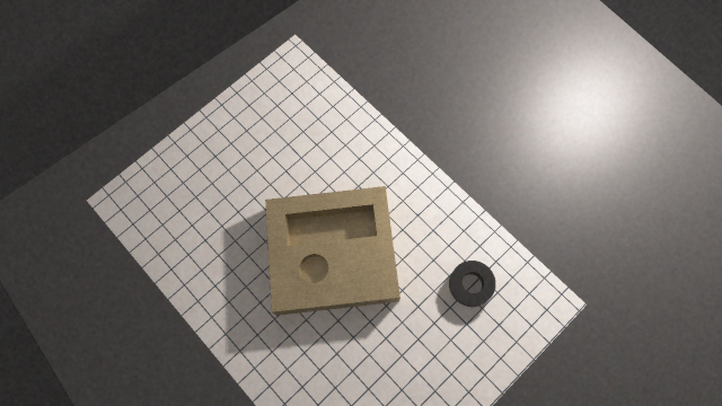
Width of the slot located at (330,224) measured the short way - 5.0 cm
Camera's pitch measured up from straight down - 19 deg
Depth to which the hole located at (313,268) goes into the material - 1.6 cm
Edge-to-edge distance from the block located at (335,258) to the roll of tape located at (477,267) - 7.7 cm
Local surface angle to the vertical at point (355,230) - 90 deg
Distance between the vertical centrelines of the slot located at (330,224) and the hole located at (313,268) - 7.0 cm
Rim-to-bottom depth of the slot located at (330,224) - 3.0 cm
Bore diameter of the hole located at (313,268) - 4.3 cm
